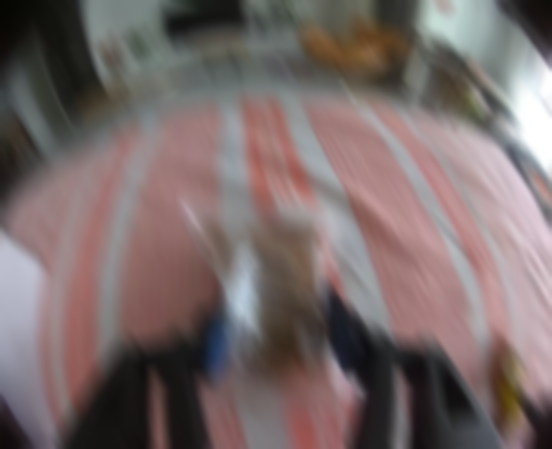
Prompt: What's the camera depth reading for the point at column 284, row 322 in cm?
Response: It's 9.8 cm away.

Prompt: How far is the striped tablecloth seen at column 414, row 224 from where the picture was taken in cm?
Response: Roughly 16.0 cm from the viewpoint.

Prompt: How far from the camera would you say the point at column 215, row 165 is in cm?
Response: 18.6 cm or so.

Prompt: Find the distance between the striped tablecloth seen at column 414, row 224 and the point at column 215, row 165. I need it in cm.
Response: They're about 18.9 cm apart.

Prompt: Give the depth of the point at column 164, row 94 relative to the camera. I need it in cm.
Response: Somewhere near 146.2 cm.

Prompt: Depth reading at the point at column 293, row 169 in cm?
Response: Roughly 18.3 cm from the viewpoint.

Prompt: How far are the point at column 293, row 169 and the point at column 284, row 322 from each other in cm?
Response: It's about 13.4 cm.

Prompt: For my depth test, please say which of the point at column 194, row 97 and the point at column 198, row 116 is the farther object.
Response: The farther one is the point at column 194, row 97.

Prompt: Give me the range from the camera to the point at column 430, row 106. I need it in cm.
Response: Looks like 136.1 cm.

